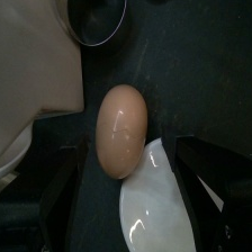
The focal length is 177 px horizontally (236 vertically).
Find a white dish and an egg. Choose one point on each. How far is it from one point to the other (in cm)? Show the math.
White dish: at (166, 206), depth ≈ 16.4 cm
Egg: at (121, 132), depth ≈ 14.7 cm
Offset across the image ≈ 6.9 cm
Depth offset = 16.4 - 14.7 = 1.7 cm
Straight-line distance = sqrt(offset across the image^2 + depth offset^2) = sqrt(6.9^2 + 1.7^2) = 7.1 cm
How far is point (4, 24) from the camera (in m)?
0.101
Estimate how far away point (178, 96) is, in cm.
18.3
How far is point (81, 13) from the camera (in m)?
0.203
